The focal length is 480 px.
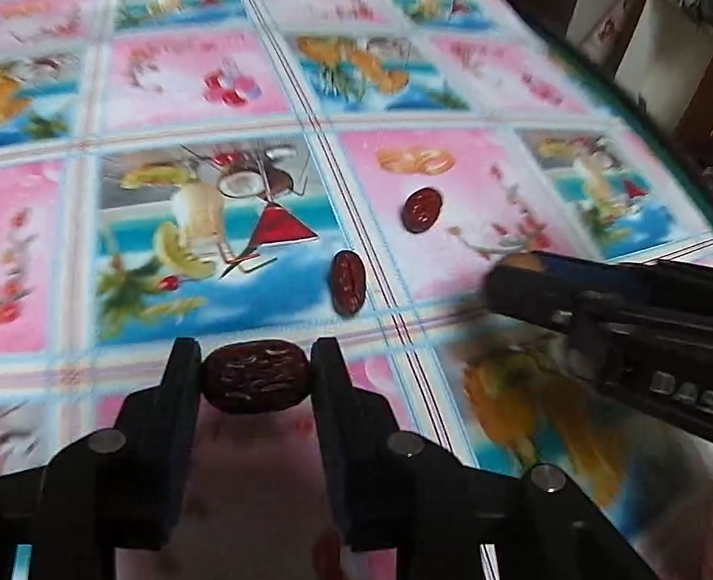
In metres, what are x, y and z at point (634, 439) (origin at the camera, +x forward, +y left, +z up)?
(0.201, -0.141, -0.076)

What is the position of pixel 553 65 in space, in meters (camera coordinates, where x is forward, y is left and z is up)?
(0.431, -0.218, 0.221)

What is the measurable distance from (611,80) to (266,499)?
50.2 centimetres

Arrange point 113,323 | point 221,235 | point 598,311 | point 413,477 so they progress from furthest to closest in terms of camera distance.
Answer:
1. point 221,235
2. point 113,323
3. point 598,311
4. point 413,477

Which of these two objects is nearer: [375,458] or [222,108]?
[375,458]

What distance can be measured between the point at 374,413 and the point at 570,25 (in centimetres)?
179.3

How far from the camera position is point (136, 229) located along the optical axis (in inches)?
8.23

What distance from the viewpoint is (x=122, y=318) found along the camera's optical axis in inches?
7.15

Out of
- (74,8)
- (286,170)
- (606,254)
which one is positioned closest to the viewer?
(286,170)

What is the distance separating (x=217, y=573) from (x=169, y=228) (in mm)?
155

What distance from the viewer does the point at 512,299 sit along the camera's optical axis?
0.162 meters

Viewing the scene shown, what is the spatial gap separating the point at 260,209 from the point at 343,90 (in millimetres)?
132

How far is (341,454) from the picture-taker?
82 mm

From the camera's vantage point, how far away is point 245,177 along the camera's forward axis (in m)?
0.243

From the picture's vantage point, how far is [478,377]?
205 millimetres

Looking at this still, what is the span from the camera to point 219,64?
30.4 centimetres

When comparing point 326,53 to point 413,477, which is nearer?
point 413,477

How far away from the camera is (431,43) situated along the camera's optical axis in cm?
39.4

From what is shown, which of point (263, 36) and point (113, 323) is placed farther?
point (263, 36)

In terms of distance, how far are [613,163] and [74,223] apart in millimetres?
384

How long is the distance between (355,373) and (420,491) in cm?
12.1

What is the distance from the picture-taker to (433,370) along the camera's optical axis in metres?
0.202

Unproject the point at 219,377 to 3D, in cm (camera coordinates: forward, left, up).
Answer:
(11.2, 3.3, -2.2)
